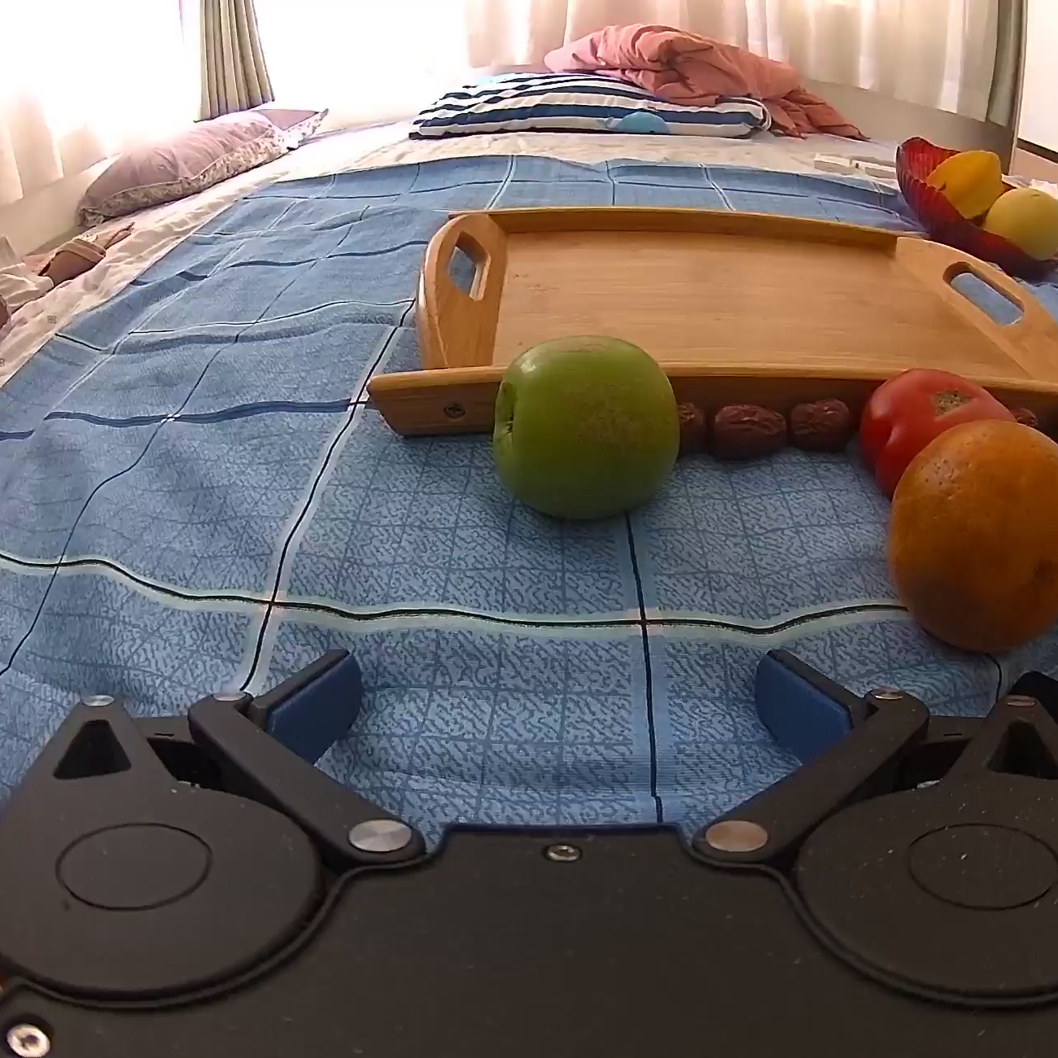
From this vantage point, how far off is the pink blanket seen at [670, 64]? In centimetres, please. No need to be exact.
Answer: About 93 cm.
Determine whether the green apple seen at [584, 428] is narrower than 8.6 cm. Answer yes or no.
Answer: Yes.
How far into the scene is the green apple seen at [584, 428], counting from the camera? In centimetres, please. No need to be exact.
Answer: About 17 cm.
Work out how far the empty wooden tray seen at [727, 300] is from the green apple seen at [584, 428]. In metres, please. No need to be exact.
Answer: About 0.19 m.
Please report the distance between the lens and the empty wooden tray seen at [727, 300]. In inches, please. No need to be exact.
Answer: About 12 in.
